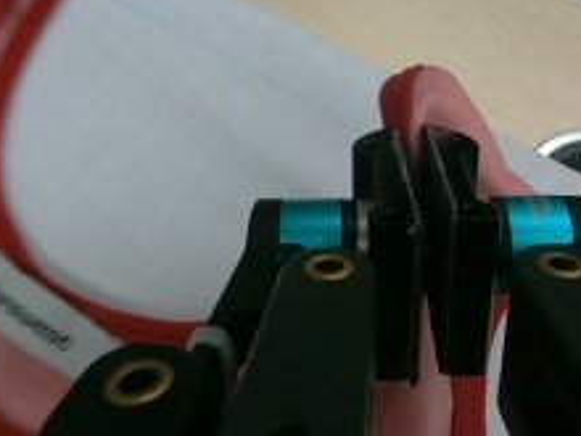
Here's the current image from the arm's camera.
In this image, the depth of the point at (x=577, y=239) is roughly 8 cm.
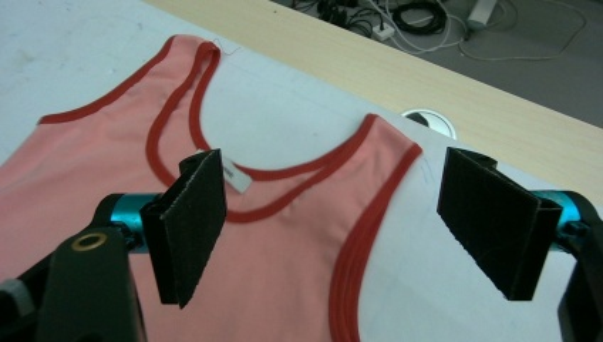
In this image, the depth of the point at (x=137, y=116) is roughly 28 cm.
